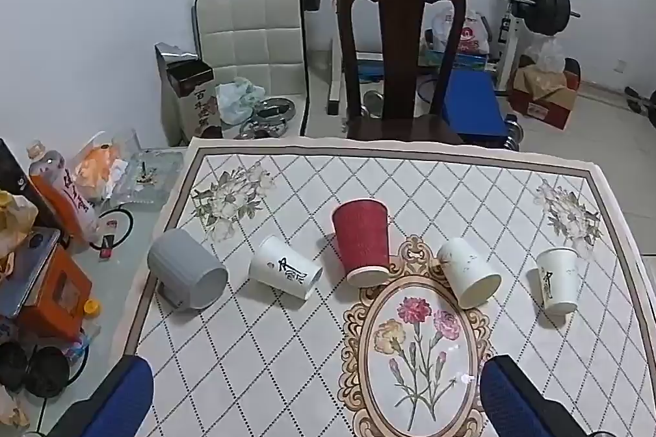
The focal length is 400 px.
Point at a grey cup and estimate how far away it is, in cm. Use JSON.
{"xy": [193, 276], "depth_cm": 52.5}
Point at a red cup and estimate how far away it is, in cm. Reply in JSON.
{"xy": [359, 221], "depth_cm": 56.9}
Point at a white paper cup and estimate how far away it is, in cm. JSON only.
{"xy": [276, 265], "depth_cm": 54.8}
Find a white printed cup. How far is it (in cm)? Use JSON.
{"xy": [558, 265], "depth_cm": 52.1}
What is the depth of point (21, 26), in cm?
51.7
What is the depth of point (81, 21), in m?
0.688
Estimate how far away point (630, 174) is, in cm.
174.7
